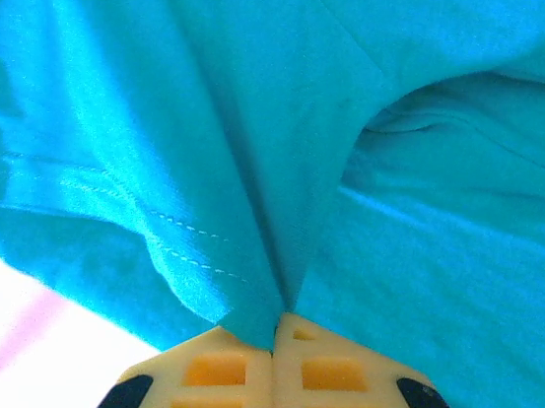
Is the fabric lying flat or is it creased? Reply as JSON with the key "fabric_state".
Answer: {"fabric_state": "creased"}
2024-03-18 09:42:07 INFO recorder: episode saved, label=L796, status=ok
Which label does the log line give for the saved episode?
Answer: The label given is L796.
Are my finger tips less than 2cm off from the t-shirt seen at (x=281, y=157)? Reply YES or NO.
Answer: NO
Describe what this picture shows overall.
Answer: A large piece of blue-green fabric with stitched hems fills most of the view. Two yellow gripper fingers with dark patches reach in from the bottom edge. A bright white surface with a pinkish streak shows at the lower left.
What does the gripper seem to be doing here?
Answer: It seems to be grasping or handling a piece of clothing.
